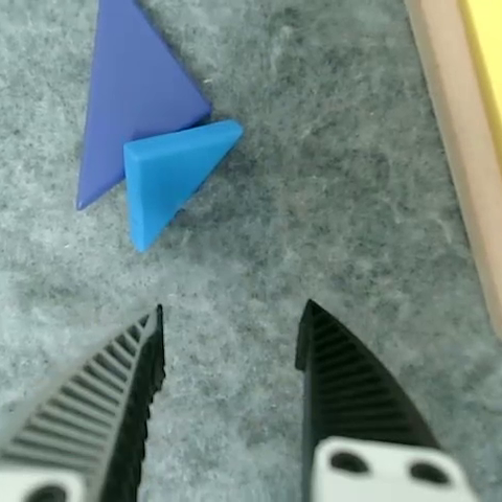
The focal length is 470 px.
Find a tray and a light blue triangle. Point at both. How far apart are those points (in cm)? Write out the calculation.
Tray: pixel (459, 178), depth ≈ 14.3 cm
Light blue triangle: pixel (166, 174), depth ≈ 13.2 cm
Difference across the image ≈ 8.7 cm
Depth difference = 14.3 - 13.2 = 1.1 cm
Distance = √(difference across the image² + depth difference²) = √(8.7² + 1.1²) = 8.8 cm
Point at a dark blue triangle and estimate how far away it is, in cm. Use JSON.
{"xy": [132, 90], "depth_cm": 13.4}
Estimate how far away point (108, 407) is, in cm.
9.0
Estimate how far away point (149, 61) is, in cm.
13.4
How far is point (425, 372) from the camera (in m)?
0.16
